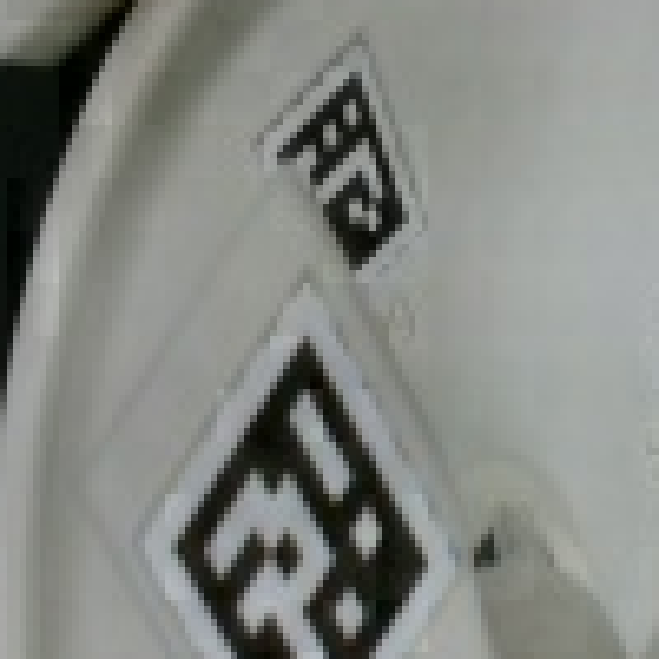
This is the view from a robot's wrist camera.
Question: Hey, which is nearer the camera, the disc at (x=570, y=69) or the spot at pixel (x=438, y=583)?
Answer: the spot at pixel (x=438, y=583)

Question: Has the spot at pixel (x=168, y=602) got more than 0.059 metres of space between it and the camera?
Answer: yes

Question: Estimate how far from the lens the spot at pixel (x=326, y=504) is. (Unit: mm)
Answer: 121 millimetres

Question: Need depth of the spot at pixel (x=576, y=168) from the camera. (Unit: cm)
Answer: 21.7 centimetres

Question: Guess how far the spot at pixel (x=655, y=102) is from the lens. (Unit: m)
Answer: 0.215 metres

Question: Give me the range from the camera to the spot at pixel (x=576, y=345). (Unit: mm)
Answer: 220 millimetres

